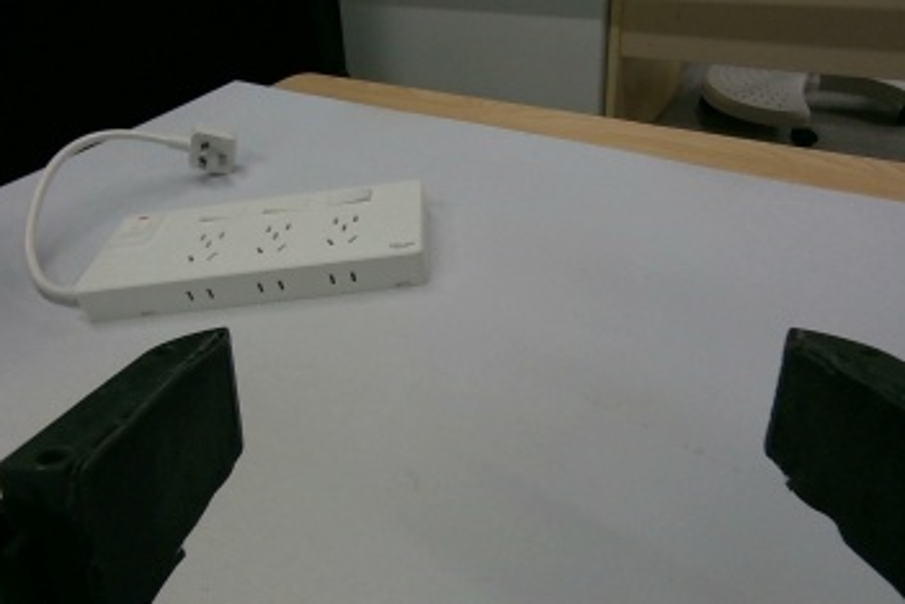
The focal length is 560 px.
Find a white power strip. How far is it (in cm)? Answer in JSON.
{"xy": [321, 243], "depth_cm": 33.9}
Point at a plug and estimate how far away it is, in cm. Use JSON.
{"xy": [210, 143], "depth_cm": 46.3}
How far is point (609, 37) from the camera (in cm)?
138.2
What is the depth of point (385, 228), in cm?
34.3
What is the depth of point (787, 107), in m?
1.566
